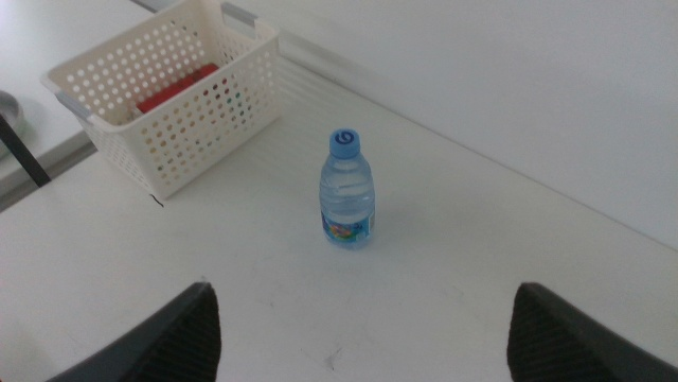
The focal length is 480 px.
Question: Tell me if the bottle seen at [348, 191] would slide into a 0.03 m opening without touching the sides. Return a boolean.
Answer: False

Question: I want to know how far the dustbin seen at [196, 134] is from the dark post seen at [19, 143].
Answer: 0.220 m

